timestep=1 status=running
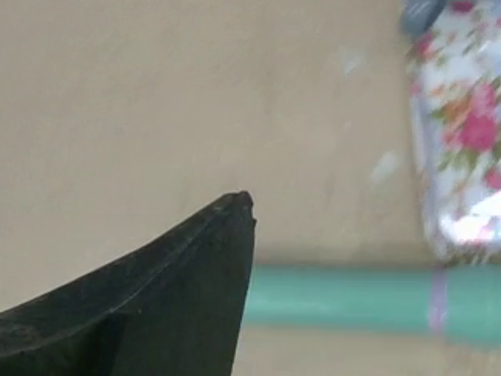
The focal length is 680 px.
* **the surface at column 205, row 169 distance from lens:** 427mm
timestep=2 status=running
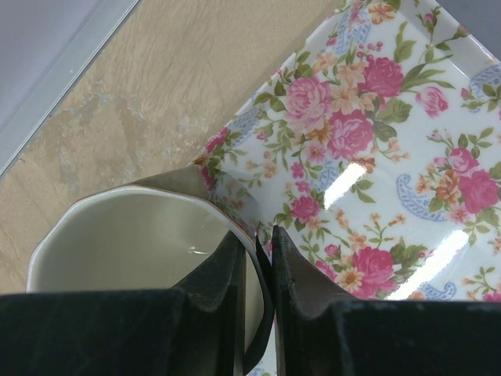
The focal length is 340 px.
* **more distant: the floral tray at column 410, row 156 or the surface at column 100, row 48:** the surface at column 100, row 48
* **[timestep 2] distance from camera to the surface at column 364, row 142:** 212mm
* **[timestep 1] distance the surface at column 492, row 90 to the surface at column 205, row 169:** 180mm
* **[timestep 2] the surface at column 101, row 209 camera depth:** 120mm
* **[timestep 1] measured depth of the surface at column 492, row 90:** 383mm
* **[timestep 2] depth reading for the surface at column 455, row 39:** 194mm
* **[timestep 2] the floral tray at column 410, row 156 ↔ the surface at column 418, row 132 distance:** 16mm
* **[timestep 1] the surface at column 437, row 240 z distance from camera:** 389mm
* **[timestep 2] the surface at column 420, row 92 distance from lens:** 206mm
